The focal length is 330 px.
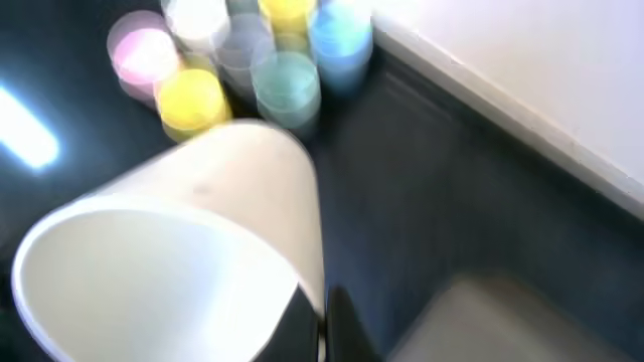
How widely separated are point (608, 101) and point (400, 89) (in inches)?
8.42

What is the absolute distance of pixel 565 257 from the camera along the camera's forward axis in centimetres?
38.9

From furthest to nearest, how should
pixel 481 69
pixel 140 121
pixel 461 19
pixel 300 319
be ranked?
pixel 140 121 > pixel 481 69 > pixel 461 19 > pixel 300 319

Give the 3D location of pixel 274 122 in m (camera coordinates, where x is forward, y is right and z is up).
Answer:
(0.395, -0.055, 0.074)

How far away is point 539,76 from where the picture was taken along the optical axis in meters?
0.333

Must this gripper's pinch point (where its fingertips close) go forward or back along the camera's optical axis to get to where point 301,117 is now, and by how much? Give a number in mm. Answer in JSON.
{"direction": "forward", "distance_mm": 292}

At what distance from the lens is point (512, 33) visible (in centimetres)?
31.5

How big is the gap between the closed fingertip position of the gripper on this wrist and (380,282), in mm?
320

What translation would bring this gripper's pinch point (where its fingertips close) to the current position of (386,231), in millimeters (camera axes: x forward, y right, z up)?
(311, 82, -24)

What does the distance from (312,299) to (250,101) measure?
0.376 m

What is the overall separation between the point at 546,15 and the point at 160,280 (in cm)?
34.9

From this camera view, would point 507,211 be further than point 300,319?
Yes

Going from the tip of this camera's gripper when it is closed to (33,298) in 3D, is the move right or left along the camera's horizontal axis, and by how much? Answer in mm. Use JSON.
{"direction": "left", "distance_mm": 66}

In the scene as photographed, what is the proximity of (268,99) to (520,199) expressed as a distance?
0.328 m

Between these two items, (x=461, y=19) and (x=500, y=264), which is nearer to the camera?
(x=461, y=19)

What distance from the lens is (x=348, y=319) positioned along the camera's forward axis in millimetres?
76

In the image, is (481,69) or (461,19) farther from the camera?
(481,69)

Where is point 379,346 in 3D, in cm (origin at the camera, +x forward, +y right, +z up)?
(38.4, 7.0, -19.0)

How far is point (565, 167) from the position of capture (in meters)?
0.394

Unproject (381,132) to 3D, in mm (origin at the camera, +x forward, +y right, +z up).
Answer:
(430, 80, 68)

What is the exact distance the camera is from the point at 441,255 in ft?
1.308

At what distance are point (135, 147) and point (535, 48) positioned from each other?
0.489 m

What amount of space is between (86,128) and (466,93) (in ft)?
1.695

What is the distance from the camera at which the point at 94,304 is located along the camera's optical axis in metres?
0.086

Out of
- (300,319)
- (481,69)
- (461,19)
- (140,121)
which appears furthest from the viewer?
(140,121)

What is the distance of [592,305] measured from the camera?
0.379 m

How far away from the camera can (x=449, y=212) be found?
40.7 centimetres
